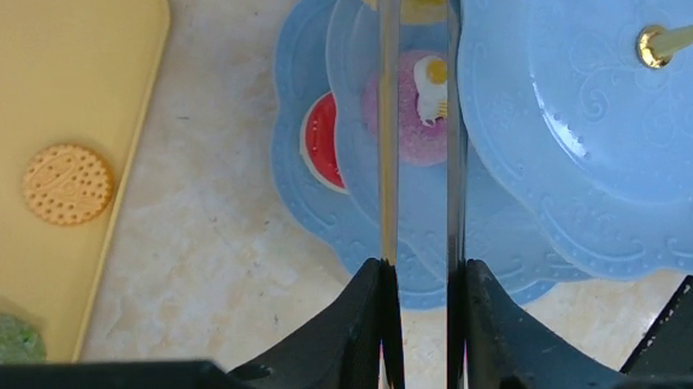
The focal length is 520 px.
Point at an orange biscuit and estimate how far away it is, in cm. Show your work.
Location: (66, 178)
Opposite edges: (68, 145), (68, 225)
Span in the image = 225 - 145 = 80 px
Actual span ≈ 4.8 cm
Depth = focal length · actual span / span in the image = 520 · 4.8 / 80 = 31.2 cm
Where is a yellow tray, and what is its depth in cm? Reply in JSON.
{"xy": [39, 13], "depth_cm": 31.0}
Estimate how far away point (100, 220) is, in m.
0.32
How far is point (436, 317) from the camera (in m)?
0.37
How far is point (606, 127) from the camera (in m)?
0.17
